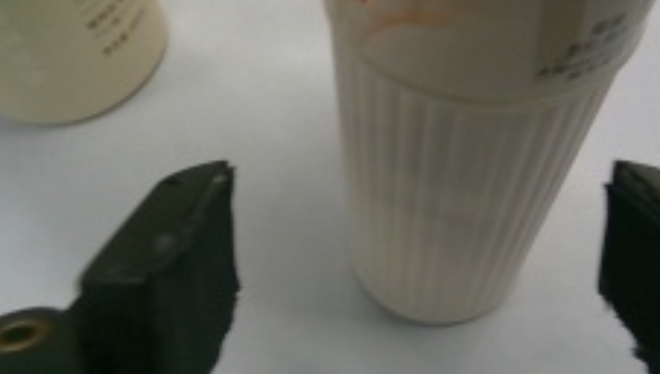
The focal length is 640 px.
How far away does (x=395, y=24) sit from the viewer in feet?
0.328

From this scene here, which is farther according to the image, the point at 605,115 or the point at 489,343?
the point at 605,115

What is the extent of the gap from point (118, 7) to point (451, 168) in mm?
145

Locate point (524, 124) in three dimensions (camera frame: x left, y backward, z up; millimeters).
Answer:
(-35, -113, 11)

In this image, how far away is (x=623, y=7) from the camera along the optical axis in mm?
95

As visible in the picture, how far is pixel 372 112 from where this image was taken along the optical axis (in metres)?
0.123

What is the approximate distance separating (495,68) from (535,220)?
6.3cm

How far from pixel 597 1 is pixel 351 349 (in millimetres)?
133

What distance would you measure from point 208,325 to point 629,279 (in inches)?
2.33

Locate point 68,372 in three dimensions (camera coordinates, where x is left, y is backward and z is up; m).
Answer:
(0.025, -0.062, -0.018)

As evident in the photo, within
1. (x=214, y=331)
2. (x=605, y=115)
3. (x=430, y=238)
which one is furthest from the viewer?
(x=605, y=115)

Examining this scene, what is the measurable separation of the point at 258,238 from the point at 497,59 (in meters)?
0.131

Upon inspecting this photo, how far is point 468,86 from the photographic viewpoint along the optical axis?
10.5cm

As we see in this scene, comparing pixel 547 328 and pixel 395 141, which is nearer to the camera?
pixel 395 141

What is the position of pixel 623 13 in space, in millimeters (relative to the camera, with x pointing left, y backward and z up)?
(-46, -96, 27)

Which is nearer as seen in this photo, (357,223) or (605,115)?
(357,223)

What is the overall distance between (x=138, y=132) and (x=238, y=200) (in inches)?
1.95

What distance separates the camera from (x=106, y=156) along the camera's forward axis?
0.235 m

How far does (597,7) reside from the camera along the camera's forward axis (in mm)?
92

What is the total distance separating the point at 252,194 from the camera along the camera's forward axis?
223 millimetres

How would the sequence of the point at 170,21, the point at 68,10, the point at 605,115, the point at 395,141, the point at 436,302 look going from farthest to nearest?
the point at 170,21 > the point at 605,115 > the point at 68,10 > the point at 436,302 > the point at 395,141

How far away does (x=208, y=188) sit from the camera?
0.298ft

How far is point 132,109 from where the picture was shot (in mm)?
245
